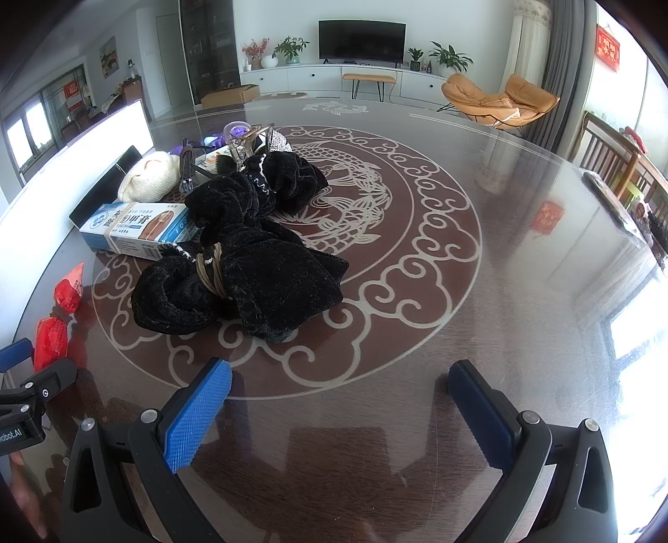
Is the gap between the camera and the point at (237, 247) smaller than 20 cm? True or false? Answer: True.
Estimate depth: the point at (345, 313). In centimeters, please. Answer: 13.1 cm.
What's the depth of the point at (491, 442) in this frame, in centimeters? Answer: 6.2 cm.
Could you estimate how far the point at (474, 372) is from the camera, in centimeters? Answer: 9.1 cm.
